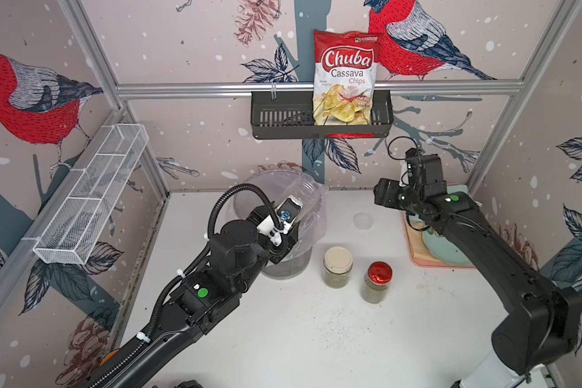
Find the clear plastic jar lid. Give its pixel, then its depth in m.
(362, 221), 1.154 m
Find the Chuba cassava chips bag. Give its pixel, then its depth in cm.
(345, 61), 85.8 cm
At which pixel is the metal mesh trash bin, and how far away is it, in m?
(296, 266), 0.966 m
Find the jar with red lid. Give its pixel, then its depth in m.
(378, 272), 0.863 m
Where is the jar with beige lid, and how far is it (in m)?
(337, 259), 0.910 m
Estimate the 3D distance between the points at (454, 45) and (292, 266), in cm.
77.7
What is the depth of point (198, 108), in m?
1.03
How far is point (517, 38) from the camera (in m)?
0.88
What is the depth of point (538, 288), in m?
0.47
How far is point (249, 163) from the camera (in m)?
1.21
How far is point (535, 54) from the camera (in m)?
0.89
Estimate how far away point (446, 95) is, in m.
1.00
